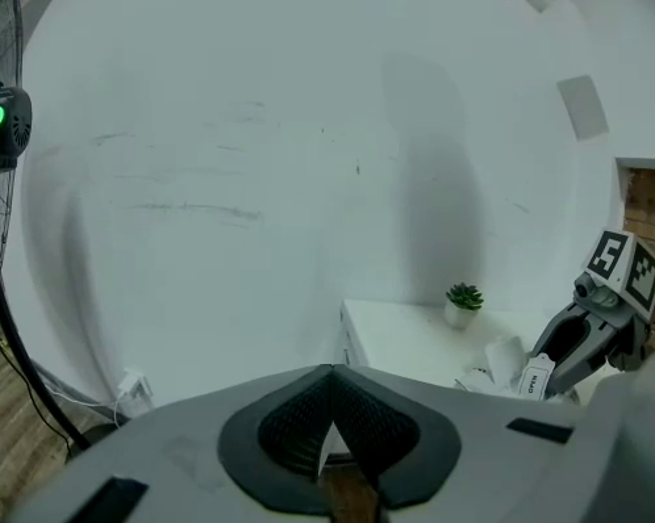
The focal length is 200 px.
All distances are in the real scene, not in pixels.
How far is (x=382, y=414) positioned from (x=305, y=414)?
0.03 m

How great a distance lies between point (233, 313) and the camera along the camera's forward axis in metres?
0.37

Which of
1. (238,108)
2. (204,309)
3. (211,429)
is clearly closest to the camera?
(211,429)

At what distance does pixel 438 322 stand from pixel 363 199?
0.28m

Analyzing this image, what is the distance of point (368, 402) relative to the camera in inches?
2.60

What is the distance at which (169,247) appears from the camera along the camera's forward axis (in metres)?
0.32

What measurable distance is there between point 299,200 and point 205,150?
193mm

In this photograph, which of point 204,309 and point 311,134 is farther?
point 204,309

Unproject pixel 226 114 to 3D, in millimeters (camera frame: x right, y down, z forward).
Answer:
(-176, -262, 286)

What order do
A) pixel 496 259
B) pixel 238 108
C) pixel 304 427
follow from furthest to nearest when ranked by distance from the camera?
1. pixel 496 259
2. pixel 238 108
3. pixel 304 427

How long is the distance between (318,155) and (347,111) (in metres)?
0.10

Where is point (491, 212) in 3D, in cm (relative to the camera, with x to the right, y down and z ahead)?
(38.9, -12.1, 39.0)

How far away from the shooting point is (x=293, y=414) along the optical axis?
6.3 cm

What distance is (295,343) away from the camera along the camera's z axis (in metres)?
0.40

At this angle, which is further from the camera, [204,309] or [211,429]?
[204,309]

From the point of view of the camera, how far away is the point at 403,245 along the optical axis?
0.38m

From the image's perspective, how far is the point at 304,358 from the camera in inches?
16.18

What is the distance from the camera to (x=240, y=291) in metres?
0.36

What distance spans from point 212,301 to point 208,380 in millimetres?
227

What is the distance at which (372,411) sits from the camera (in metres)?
0.06

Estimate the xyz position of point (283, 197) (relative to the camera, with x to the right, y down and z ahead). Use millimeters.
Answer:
(-77, -112, 335)

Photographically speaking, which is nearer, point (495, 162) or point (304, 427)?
point (304, 427)

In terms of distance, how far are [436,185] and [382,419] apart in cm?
42.0
